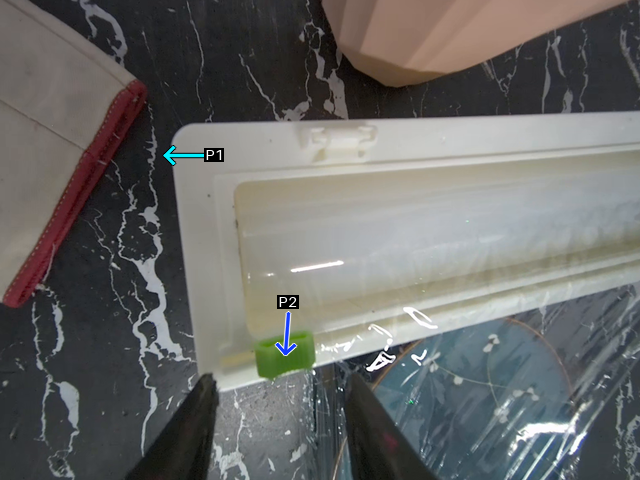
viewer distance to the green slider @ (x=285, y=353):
9.8 cm.
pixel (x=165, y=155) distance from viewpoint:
15.2 cm.
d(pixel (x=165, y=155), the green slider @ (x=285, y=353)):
12.6 cm.
